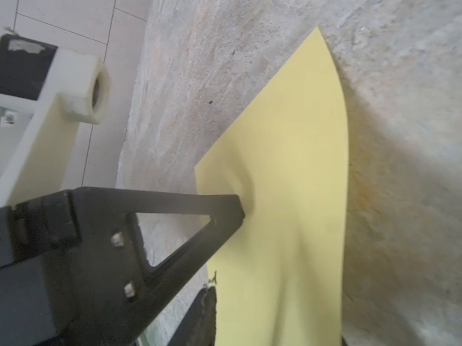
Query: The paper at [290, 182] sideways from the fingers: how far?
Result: right: 0.7 in
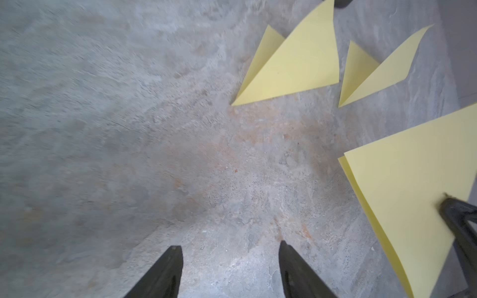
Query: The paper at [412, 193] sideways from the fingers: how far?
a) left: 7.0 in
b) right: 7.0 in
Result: b
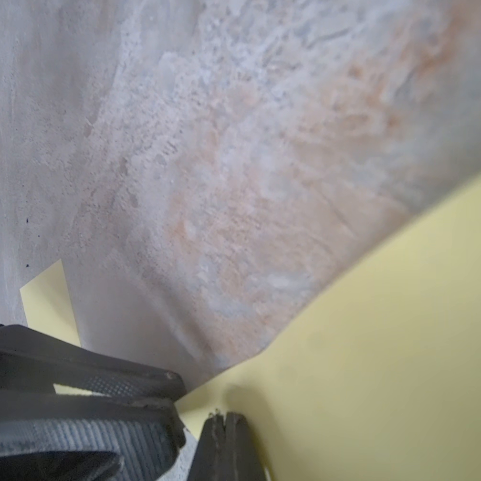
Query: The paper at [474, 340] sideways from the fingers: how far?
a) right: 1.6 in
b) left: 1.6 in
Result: a
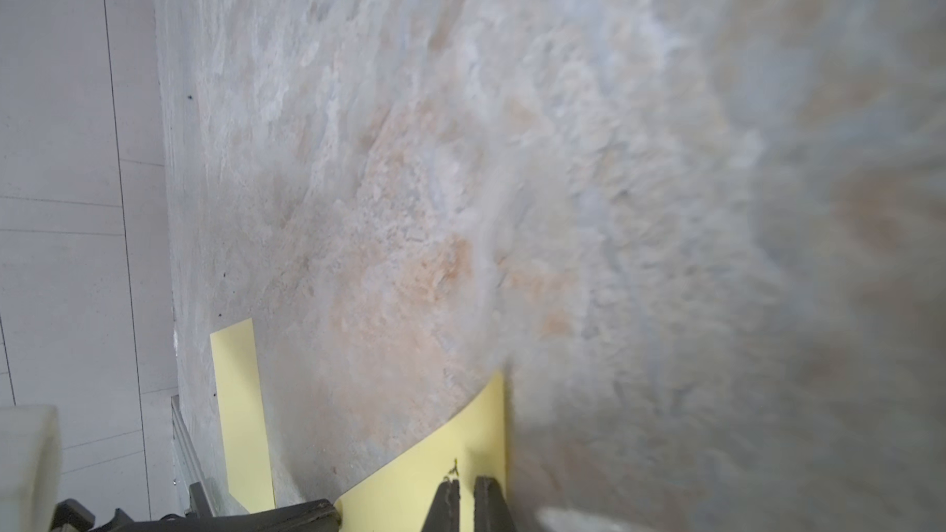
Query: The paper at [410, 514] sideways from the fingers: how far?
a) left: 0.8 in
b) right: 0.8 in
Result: a
